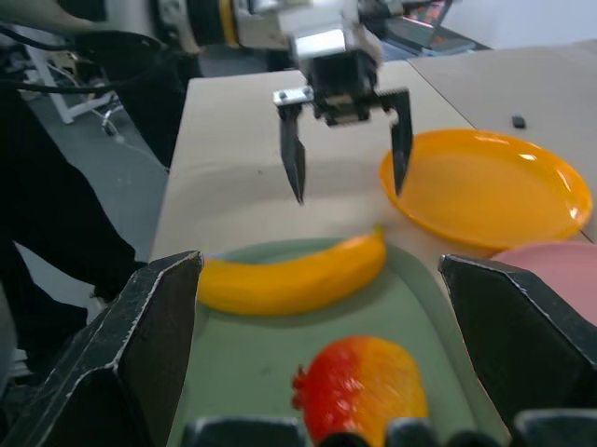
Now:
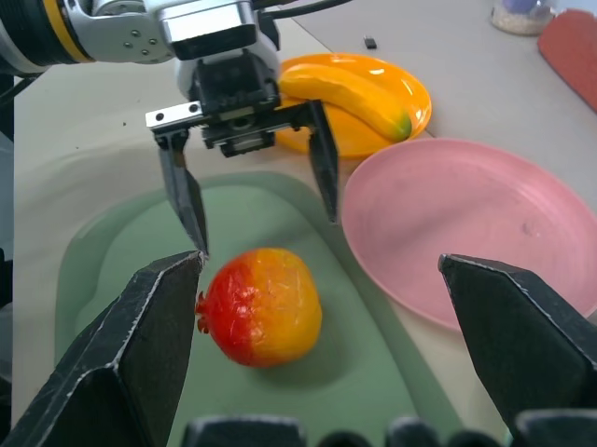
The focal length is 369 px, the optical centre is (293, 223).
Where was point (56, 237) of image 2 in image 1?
hidden
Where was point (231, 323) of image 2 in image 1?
[328, 413]
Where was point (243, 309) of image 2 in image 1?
[344, 404]
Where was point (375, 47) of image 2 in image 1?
[524, 126]
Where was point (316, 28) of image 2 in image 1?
[461, 101]
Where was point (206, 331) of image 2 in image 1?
[297, 407]
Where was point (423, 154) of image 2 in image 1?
[575, 260]
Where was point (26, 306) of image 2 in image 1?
hidden
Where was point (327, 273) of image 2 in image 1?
[437, 376]
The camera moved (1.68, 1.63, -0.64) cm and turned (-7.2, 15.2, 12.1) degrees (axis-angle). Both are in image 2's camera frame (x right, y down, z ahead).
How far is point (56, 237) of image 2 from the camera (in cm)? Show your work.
Match in image 1: hidden, so can't triangulate
Depth by eye ≈ 28.7 cm
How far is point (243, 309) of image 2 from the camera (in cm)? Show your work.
Match in image 1: (344, 404)
Lens distortion: small
Without the rotation = (344, 404) rotated by (7.2, -15.2, -12.1) degrees = (276, 344)
Shift in y = 344 − 309 = 35 px
Pixels from centre = 344 − 223 = 121 px
Depth = (focal length × move down − pixels from centre × move ahead) / shift = (369 × 1.63 − 121 × (-0.64)) / 35 = (601.47 − (-77.44)) / 35 = 678.91 / 35 = 19.4 cm
